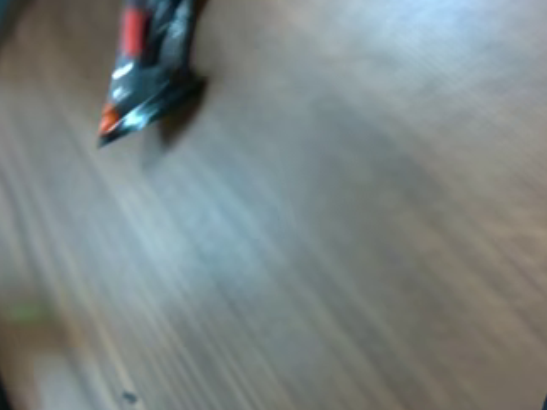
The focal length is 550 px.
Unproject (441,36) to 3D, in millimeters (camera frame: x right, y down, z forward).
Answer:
(72, -73, 238)

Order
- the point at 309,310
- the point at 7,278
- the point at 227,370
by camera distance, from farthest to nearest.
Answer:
1. the point at 7,278
2. the point at 227,370
3. the point at 309,310

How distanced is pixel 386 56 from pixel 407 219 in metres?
0.075

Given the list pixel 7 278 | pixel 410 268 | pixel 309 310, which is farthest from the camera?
pixel 7 278

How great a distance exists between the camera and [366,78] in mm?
258

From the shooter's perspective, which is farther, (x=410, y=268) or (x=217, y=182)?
(x=217, y=182)

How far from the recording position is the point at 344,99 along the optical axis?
26.4cm

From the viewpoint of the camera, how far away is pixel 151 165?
34.3cm

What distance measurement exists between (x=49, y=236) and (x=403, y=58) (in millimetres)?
288

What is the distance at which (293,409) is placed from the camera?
27.2cm

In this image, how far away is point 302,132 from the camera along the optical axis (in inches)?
10.92

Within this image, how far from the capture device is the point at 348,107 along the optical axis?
0.263m

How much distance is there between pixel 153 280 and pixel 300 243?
0.363 feet

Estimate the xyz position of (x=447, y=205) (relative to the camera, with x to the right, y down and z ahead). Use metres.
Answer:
(0.074, 0.000, 0.232)

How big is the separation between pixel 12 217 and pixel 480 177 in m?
0.363

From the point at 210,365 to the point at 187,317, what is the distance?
0.102 feet

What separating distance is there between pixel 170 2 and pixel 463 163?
193 mm

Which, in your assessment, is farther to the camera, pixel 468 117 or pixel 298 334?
pixel 298 334

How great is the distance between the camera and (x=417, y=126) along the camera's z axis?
0.242 meters

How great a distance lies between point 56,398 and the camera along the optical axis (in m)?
0.391

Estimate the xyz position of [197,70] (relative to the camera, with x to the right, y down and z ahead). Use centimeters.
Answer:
(-4.5, -7.9, 32.4)

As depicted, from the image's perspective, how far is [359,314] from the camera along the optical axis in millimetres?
253

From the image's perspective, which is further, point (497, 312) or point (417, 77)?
point (417, 77)
